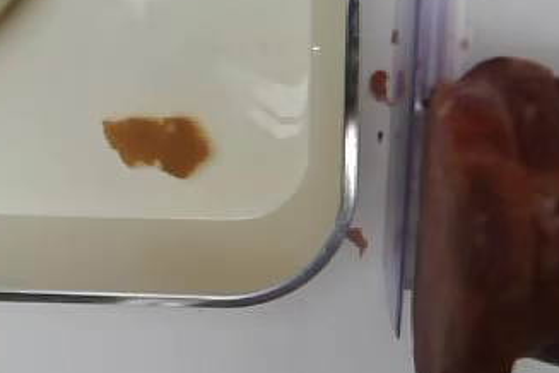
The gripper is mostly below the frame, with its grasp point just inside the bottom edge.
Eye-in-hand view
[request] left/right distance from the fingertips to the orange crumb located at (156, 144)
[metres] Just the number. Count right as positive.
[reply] -0.031
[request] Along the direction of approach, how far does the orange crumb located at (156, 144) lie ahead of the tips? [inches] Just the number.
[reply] 3.6
